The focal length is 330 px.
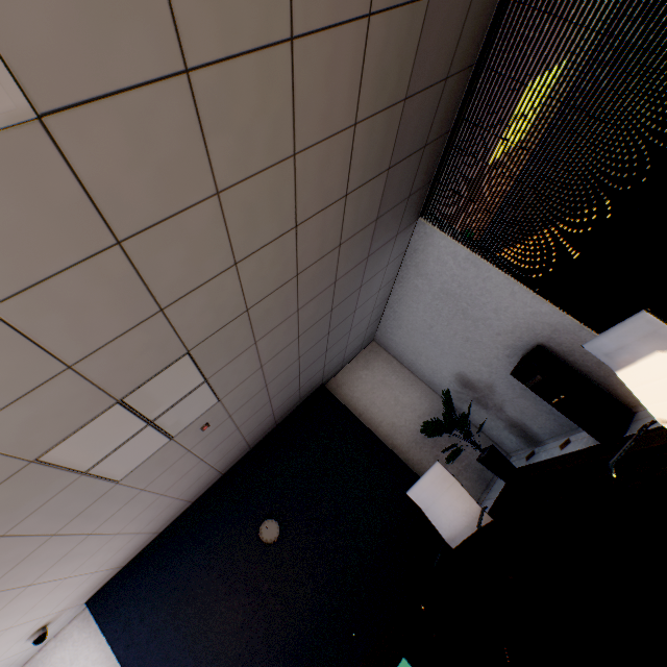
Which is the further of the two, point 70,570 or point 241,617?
point 241,617

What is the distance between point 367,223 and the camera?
3010 mm

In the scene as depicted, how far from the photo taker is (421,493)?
3234mm

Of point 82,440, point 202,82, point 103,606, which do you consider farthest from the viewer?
point 103,606

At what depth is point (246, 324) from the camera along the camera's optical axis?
2602 millimetres

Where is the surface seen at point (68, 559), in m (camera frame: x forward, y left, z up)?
(2.95, 2.34, -1.99)

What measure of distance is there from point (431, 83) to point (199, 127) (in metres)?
1.84

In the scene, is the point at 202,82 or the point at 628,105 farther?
the point at 628,105

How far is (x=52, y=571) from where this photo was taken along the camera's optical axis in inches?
113

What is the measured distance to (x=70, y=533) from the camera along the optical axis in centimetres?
268

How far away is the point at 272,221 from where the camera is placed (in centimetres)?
204

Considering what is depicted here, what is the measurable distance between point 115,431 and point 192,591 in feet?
10.4

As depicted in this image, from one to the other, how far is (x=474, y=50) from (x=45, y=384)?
348 centimetres

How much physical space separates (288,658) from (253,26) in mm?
5603

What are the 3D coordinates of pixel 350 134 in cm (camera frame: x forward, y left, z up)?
(206, -11, 123)

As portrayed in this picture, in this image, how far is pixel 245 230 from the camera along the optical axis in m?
1.92

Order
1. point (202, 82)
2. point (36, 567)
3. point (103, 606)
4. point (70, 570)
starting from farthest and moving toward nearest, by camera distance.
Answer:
1. point (103, 606)
2. point (70, 570)
3. point (36, 567)
4. point (202, 82)

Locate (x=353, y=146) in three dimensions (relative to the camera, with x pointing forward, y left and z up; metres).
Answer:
(2.15, -0.13, 1.21)

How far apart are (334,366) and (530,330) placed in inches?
112

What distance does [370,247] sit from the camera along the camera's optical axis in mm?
3412

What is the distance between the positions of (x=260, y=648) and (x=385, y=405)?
3524mm

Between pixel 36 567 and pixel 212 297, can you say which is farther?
pixel 36 567

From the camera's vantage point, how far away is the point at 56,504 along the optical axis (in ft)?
7.54
